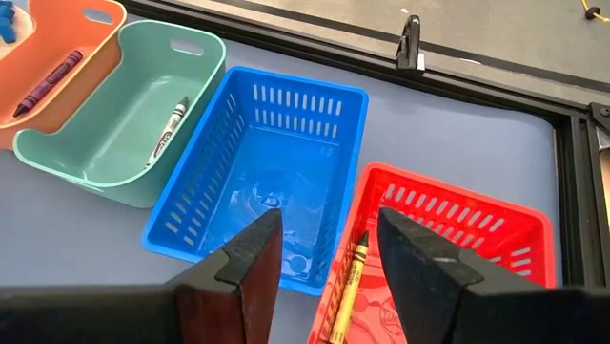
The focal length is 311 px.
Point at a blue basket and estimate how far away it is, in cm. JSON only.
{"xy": [262, 172], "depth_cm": 26.1}
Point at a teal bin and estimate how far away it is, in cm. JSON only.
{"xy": [120, 109], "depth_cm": 27.5}
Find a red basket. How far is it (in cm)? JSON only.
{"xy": [491, 221], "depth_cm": 19.9}
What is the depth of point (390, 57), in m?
0.32
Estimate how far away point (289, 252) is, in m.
0.23
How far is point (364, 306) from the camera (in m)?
0.21
